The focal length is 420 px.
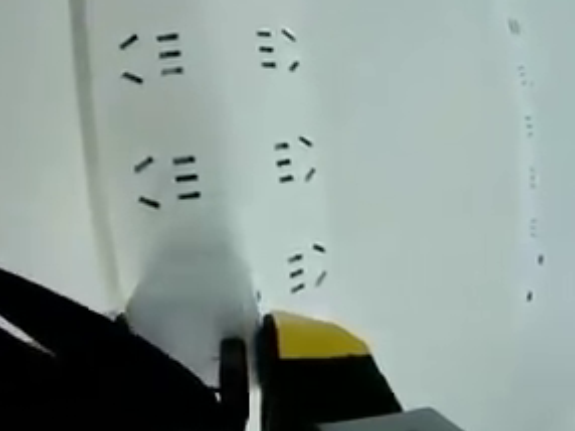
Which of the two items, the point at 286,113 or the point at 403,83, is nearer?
the point at 286,113

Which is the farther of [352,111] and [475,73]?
[475,73]

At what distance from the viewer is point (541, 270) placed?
0.343 m

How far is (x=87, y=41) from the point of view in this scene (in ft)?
0.486

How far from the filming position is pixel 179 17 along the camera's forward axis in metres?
0.137

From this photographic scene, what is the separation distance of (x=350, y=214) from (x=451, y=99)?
10.8cm

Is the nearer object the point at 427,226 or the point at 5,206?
the point at 5,206

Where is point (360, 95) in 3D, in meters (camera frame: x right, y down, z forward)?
(0.040, -0.061, 0.217)

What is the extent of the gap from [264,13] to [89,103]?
80 millimetres

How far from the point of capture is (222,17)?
144 millimetres

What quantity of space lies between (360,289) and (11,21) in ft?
0.704

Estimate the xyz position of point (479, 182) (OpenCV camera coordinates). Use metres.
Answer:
(0.135, -0.017, 0.276)

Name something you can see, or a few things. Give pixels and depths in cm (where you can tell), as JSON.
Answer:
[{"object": "white block-shaped charger", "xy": [192, 301]}, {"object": "smooth white bench", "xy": [461, 317], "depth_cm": 28.1}, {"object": "white rectangular eight-socket power strip", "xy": [202, 83], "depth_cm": 14.3}]

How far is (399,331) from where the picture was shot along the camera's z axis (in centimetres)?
24.9

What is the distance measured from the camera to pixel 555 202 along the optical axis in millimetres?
347

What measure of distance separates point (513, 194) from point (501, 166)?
0.029 meters

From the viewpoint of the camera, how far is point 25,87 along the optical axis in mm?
138

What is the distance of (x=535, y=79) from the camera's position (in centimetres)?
31.7
